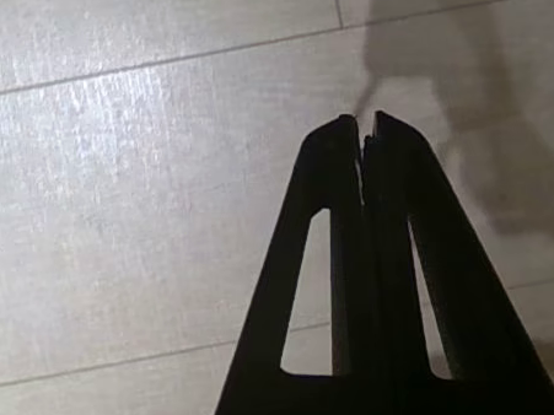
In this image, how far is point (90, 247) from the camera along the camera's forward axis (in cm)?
55.5

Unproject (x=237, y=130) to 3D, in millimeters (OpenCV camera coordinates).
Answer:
(-26, -52, 539)

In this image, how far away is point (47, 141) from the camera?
0.537m

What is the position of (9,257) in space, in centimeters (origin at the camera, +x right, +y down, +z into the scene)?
(-18.4, 3.4, 55.5)

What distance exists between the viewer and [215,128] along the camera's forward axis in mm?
538

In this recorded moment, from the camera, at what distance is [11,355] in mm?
572

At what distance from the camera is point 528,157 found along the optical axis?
546mm

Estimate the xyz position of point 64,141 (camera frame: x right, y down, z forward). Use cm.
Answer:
(-14.2, -4.4, 53.8)

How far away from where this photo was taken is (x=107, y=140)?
0.538m

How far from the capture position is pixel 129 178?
545 millimetres

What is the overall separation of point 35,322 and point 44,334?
0.011 meters

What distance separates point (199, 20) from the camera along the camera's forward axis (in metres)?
0.522

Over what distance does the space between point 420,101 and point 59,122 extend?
0.243 metres

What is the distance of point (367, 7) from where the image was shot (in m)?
0.522

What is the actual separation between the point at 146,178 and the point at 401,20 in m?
0.201
